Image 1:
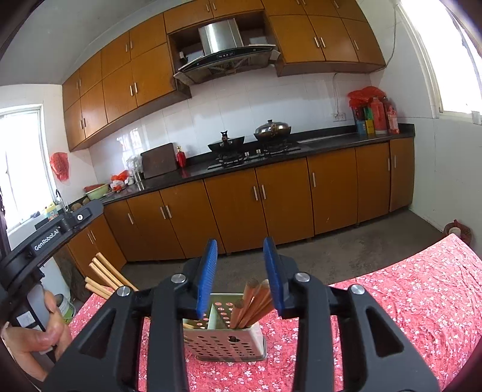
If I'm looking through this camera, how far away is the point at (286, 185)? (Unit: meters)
The depth at the point at (286, 185) is 1.32 m.
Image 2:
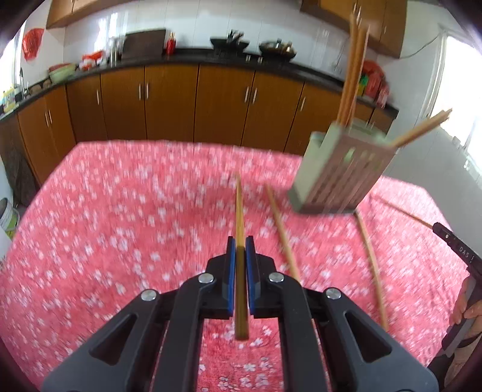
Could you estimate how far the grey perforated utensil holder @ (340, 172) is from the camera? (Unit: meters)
The photo places the grey perforated utensil holder @ (340, 172) at a depth of 0.22 m.
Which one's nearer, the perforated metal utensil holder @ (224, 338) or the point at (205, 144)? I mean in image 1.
Looking at the perforated metal utensil holder @ (224, 338) and the point at (205, 144), the camera sits closer to the perforated metal utensil holder @ (224, 338).
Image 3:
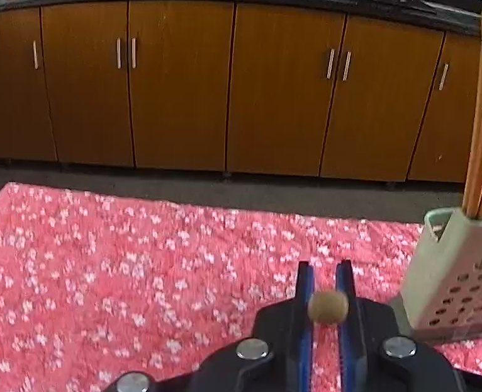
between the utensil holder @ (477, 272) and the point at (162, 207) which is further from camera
Between the utensil holder @ (477, 272) and the point at (162, 207), the object deeper in the scene is the point at (162, 207).
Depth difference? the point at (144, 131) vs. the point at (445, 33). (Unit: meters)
How much farther the point at (144, 131) is than the point at (445, 33) from the camera: 0.32 m.
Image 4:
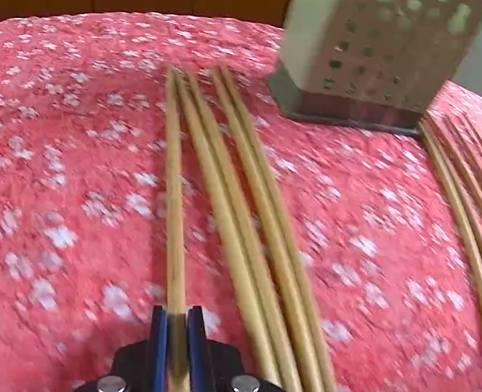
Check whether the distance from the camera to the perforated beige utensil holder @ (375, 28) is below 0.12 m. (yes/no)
No
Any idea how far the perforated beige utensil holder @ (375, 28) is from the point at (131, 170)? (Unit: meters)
Measured in 3D, the distance from the perforated beige utensil holder @ (375, 28) to the point at (131, 170) is 0.17 m.
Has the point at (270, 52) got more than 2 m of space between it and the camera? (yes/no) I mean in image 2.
No
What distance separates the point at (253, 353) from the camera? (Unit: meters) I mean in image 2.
The point at (253, 353) lies at roughly 0.13 m from the camera.
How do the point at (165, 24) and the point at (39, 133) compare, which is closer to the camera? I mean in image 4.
In the depth comparison of the point at (165, 24) and the point at (39, 133), the closer one is the point at (39, 133).
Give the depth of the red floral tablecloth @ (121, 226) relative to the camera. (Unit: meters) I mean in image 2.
The depth at the red floral tablecloth @ (121, 226) is 0.20 m.
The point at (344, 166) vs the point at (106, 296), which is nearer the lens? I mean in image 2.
Between the point at (344, 166) and the point at (106, 296), the lens is nearest to the point at (106, 296).
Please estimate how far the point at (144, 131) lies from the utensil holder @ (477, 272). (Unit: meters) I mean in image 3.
Measured point to point, the point at (144, 131) and the utensil holder @ (477, 272) are 1.41 m apart.
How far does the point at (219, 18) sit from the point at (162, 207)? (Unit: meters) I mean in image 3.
The point at (162, 207) and the point at (219, 18) are 0.99 m apart.
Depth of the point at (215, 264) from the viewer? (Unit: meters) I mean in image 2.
Judging by eye, the point at (215, 264) is 0.09 m from the camera.
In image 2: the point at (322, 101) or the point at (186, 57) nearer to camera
Of the point at (186, 57) and the point at (322, 101), the one nearer the lens is the point at (186, 57).
